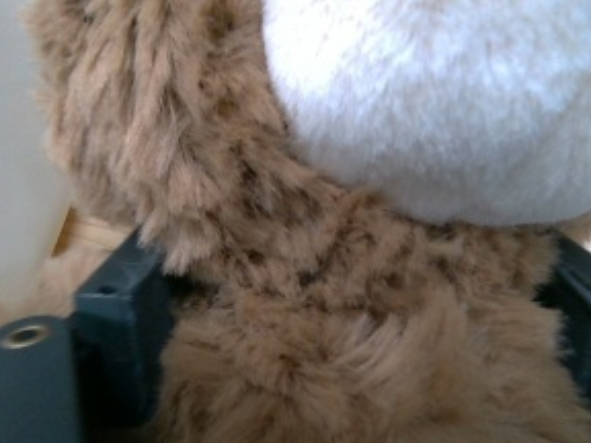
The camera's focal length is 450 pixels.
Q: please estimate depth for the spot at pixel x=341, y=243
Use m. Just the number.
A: 0.069
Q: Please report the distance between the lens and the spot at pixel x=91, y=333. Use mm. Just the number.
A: 69
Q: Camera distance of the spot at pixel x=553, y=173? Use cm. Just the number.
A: 6.1
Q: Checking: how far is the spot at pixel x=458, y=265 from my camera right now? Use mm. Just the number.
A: 72
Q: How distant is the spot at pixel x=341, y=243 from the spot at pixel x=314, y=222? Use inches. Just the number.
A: 0.2
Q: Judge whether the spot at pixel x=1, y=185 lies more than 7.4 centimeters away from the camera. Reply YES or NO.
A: YES.
